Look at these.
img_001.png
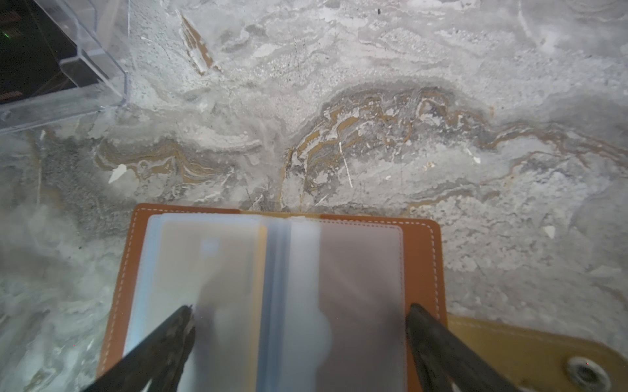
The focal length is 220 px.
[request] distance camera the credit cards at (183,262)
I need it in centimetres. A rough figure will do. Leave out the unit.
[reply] 11
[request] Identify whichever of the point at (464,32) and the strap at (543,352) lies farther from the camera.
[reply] point at (464,32)
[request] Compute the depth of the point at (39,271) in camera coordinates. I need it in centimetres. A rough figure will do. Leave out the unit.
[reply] 12
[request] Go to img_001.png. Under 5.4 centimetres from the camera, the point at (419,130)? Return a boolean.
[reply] false
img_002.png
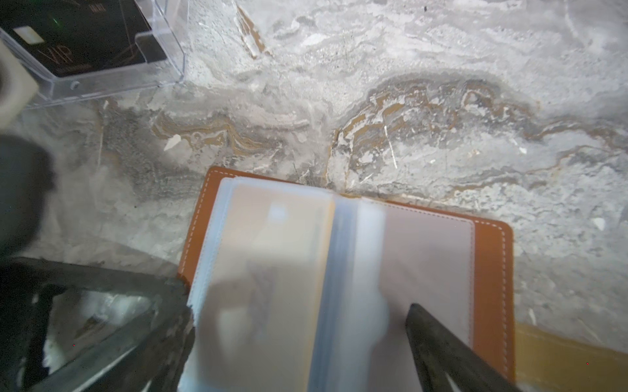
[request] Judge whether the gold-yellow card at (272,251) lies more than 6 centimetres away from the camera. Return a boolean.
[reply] true
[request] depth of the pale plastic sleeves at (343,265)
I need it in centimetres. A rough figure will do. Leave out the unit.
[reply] 10
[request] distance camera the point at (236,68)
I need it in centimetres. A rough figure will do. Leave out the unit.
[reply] 15
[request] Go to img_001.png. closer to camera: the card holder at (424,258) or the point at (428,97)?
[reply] card holder at (424,258)
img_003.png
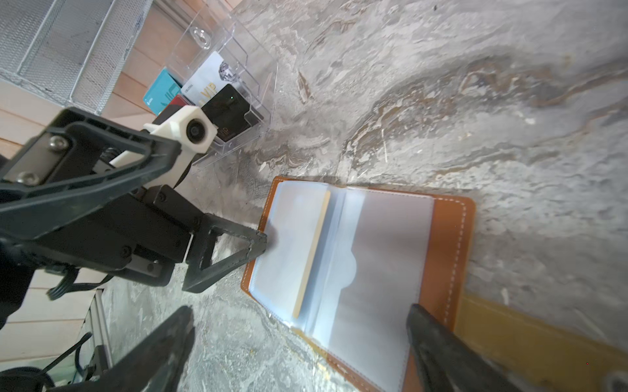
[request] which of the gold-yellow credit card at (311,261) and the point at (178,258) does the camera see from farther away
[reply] point at (178,258)
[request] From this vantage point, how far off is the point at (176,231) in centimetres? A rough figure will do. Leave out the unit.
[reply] 19
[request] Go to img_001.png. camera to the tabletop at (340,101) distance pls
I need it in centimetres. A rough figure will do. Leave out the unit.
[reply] 13
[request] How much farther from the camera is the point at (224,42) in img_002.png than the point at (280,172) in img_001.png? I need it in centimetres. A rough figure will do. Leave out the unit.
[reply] 3
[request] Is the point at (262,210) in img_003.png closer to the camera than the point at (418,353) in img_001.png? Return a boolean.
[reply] false
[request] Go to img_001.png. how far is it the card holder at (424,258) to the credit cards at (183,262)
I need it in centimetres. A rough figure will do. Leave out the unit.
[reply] 12
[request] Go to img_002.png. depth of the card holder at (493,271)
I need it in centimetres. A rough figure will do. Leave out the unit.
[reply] 10
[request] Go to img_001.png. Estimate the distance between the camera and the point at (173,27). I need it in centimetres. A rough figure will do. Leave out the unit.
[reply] 16
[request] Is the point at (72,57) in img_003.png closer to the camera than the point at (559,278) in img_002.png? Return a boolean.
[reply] false
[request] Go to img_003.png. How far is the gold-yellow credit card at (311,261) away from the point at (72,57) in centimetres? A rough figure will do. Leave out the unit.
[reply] 62
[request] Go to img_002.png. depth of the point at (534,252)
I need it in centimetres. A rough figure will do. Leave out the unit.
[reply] 11
